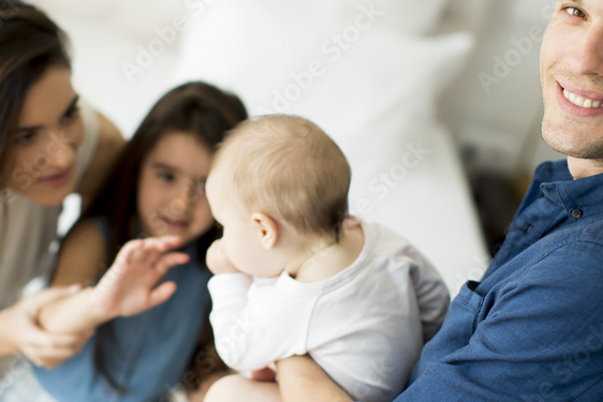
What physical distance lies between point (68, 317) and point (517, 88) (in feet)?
6.98

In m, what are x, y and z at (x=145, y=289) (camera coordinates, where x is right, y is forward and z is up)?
(-0.27, 1.27, -0.16)

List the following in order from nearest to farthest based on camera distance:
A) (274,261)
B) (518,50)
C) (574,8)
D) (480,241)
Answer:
(574,8)
(274,261)
(480,241)
(518,50)

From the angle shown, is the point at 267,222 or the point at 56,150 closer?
the point at 267,222

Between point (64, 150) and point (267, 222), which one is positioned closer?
point (267, 222)

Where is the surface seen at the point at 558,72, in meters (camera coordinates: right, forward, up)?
(0.30, 0.89, 0.15)

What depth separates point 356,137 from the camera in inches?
89.3

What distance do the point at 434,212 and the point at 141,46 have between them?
1297 millimetres

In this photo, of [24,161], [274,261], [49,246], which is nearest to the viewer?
[274,261]

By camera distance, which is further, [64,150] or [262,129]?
[64,150]

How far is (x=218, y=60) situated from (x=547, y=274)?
1.69 meters

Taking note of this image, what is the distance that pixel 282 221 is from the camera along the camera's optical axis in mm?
1047

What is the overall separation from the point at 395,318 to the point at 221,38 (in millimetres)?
1463

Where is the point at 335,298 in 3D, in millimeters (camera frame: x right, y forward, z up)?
(47, 1054, -139)

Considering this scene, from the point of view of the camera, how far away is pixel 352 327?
1.05m

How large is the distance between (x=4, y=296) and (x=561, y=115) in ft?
4.07

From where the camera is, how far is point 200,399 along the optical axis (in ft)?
4.88

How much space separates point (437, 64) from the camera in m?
2.37

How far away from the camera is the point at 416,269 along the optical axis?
46.0 inches

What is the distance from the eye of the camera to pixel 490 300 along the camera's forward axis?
34.2 inches

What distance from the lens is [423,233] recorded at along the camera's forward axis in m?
2.14

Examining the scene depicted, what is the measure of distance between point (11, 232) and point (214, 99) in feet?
1.68

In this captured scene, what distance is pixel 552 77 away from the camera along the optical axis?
92 cm
